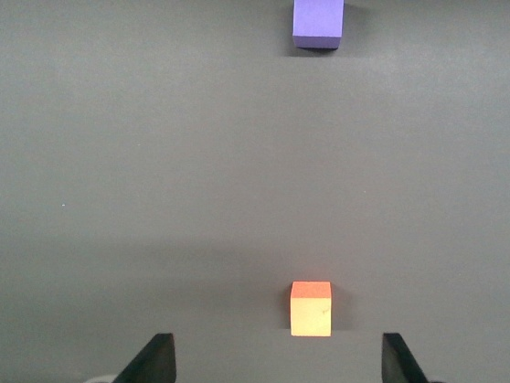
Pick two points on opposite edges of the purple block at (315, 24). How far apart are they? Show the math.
Real size: about 6.1 cm
Edge pixels: (293, 24), (342, 24)
Size in pixels = 342 - 293 = 49 px
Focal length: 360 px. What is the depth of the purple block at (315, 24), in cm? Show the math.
Distance = focal length * real size / size in pixels = 360 * 6.1 / 49 = 44.8 cm
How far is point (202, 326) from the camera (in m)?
0.60
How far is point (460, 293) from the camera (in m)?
0.57
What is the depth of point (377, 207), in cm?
54.3
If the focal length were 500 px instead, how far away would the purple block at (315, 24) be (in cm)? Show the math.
Distance = focal length * real size / size in pixels = 500 * 6.1 / 49 = 62.2 cm
